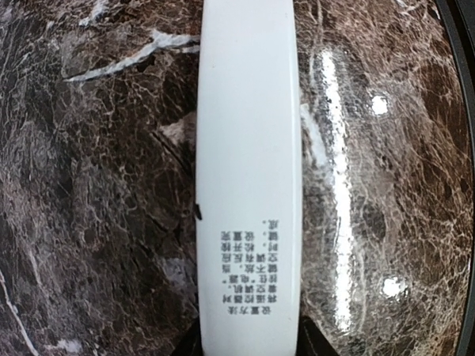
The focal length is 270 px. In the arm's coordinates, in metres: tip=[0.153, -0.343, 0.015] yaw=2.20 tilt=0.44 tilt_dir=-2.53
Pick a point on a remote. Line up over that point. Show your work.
Remote: pixel (249, 153)
Where the gripper would land: (253, 330)
Offset right in the picture ≈ 0.000 m
Offset up in the picture ≈ 0.062 m
Picture right, in the arm's axes = (cos(yaw), sin(yaw)) = (cos(2.20), sin(2.20)) = (-0.589, 0.808)
Picture up, in the arm's axes = (-sin(yaw), cos(yaw)) = (-0.808, -0.589)
Move = offset right × picture right + offset up × picture up = 0.000 × (-0.589, 0.808) + 0.062 × (-0.808, -0.589) = (-0.050, -0.037) m
Target = tip + move = (0.153, -0.343) + (-0.050, -0.037) = (0.103, -0.380) m
Distance to move = √((-0.050)² + (-0.037)²) = 0.062 m
Lined up before the move (within 0.02 m)? 0.062 ≥ 0.02, so no
